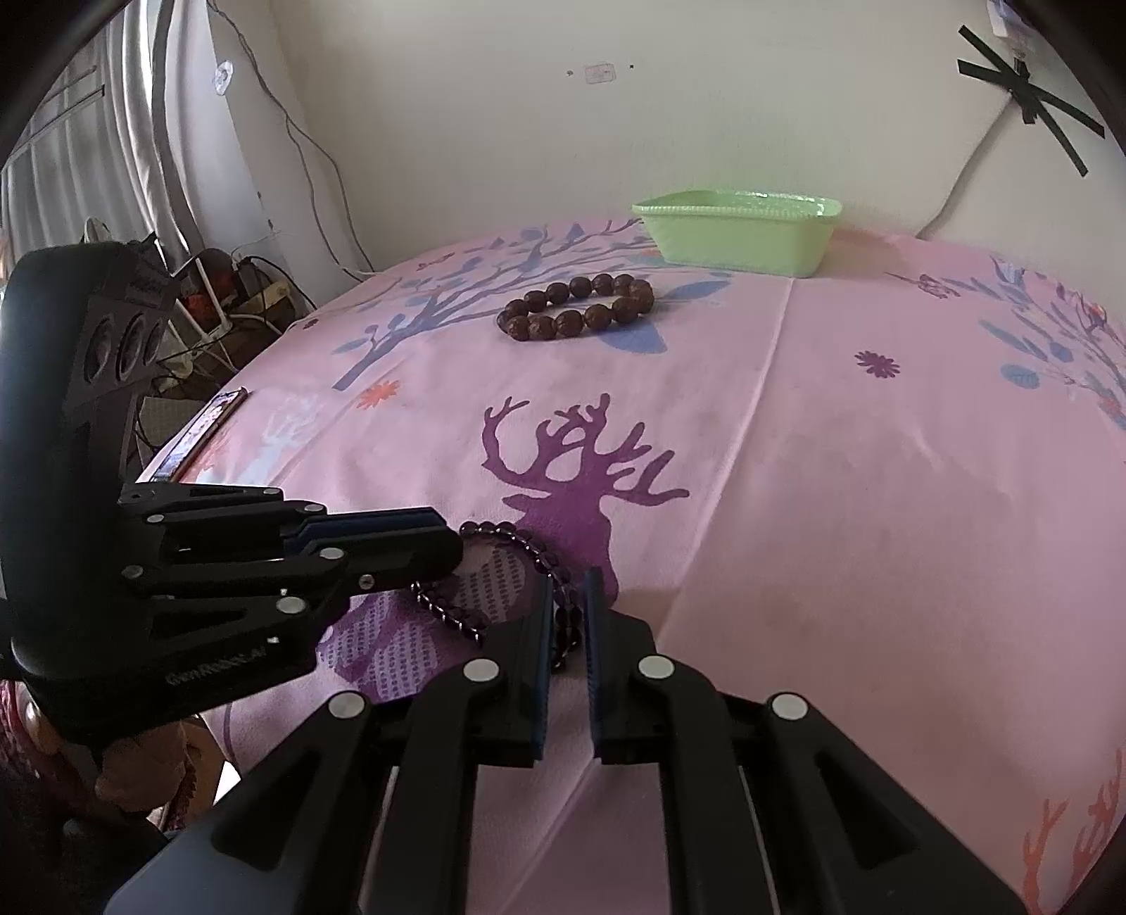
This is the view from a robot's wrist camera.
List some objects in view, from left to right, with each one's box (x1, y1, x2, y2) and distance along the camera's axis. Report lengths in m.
1. brown wooden bead bracelet: [497, 273, 655, 341]; 0.260 m
2. light green plastic basket: [633, 190, 842, 277]; 0.249 m

